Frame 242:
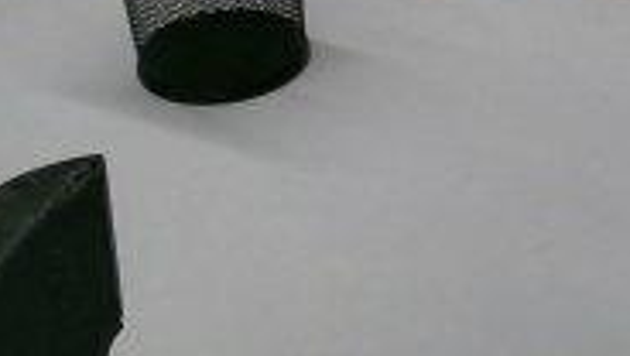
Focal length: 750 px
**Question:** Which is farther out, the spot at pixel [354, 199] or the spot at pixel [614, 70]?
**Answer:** The spot at pixel [614, 70].

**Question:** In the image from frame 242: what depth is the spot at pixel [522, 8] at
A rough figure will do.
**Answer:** Roughly 383 mm.

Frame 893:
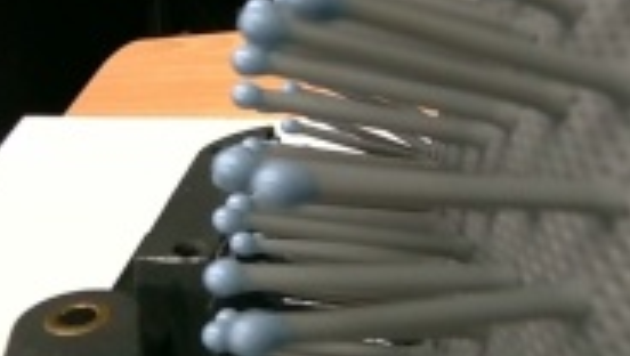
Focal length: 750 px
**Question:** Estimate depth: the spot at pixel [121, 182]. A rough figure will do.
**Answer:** Roughly 428 mm.

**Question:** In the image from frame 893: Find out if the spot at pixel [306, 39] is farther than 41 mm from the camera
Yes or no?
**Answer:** Yes.

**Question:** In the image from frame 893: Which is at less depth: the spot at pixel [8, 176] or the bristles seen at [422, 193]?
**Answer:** The bristles seen at [422, 193].

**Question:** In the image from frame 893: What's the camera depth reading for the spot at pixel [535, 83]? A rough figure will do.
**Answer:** Roughly 63 mm.

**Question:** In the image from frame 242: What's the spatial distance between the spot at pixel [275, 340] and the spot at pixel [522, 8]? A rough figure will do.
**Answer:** Roughly 242 mm.

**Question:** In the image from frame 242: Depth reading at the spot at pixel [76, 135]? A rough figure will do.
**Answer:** Roughly 322 mm.

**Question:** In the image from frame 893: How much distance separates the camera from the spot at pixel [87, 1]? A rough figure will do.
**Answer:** Roughly 1468 mm.

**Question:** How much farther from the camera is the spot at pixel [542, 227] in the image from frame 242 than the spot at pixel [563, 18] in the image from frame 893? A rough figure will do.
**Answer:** 191 mm.

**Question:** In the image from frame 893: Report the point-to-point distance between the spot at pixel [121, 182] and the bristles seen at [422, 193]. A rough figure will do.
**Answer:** Roughly 385 mm.

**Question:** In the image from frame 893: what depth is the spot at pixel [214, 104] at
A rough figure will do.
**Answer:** Roughly 464 mm.

